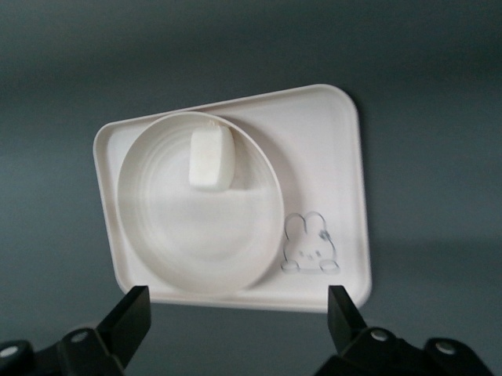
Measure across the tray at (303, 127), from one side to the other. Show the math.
Actual span ~ 22.6 cm
Opposite edges: (219, 102), (254, 308)
Span in pixels = sqrt((254 - 219)**2 + (308 - 102)**2) = 209 px
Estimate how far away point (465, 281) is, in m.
0.272
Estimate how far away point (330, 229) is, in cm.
30.0
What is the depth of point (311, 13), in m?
0.278
